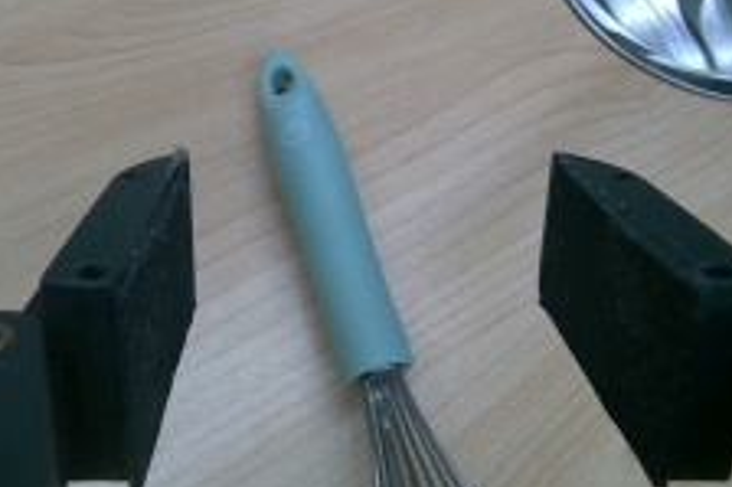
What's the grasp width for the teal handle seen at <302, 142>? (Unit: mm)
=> Close to 22 mm.
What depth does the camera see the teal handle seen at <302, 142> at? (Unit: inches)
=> 9.3 in, roughly.
